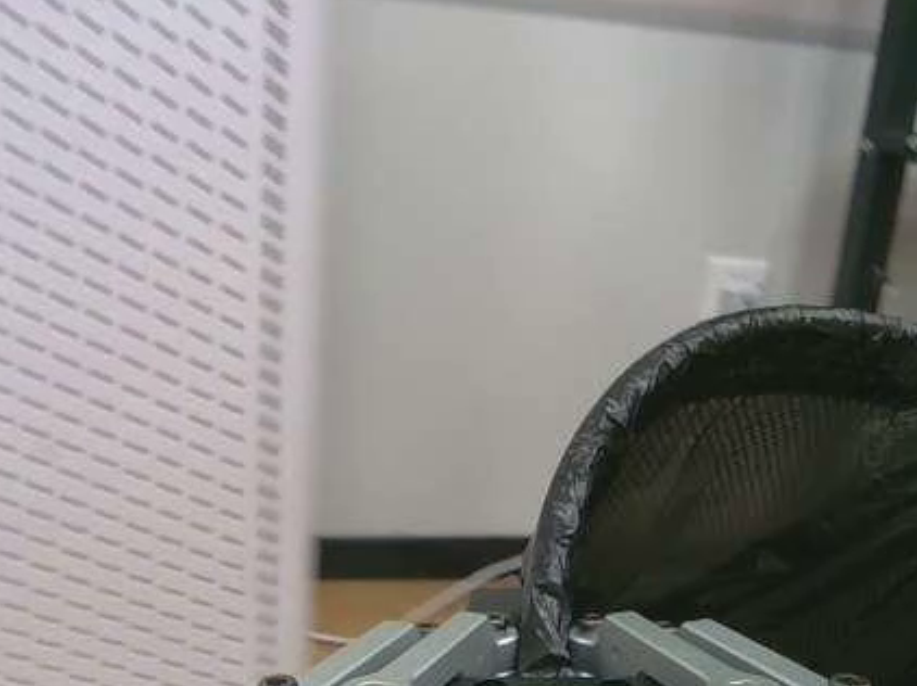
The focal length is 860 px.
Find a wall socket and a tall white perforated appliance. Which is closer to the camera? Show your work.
Wall socket: pixel (735, 281), depth ≈ 107.1 cm
Tall white perforated appliance: pixel (55, 74), depth ≈ 41.3 cm
Compare the depths: 41.3 < 107.1
Closer: tall white perforated appliance
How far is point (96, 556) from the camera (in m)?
0.482
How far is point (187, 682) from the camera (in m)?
0.515
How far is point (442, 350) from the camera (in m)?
1.036
